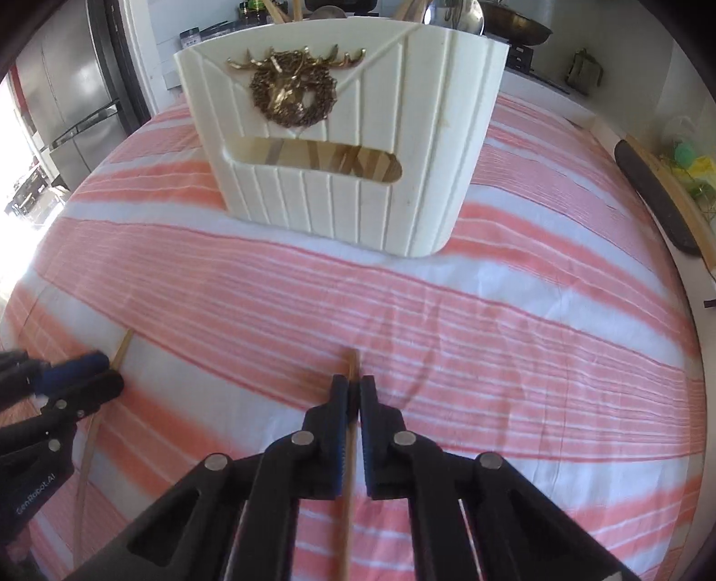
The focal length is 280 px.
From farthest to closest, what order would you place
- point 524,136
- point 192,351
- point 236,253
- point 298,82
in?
point 524,136 → point 236,253 → point 192,351 → point 298,82

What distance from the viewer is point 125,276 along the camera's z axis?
15.2 centimetres

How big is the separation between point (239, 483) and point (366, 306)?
10.2 centimetres

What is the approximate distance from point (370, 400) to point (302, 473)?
39 mm

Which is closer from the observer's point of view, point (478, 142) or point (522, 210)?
point (478, 142)

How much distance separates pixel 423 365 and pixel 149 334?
0.156m

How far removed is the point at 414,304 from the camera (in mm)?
144

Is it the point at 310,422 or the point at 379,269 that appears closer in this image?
the point at 310,422

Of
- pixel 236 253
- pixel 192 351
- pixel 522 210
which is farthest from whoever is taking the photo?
pixel 522 210

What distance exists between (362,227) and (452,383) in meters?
0.093

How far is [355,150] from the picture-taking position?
11.6 cm

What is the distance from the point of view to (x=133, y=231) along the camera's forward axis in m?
0.175

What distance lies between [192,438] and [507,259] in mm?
206

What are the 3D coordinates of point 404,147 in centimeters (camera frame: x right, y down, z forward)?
(1.9, -5.8, 10.1)

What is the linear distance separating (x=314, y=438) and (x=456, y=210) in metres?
0.127

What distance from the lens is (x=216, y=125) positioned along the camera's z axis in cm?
11.3

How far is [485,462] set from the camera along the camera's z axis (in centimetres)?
6.2

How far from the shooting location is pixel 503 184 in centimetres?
20.1

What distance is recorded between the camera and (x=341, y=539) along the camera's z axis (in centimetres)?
8.3

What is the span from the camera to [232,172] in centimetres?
14.0

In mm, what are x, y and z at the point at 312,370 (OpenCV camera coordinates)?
(-21, 37, 124)

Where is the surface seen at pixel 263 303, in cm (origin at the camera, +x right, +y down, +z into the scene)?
(-5.0, 0.7, 14.2)
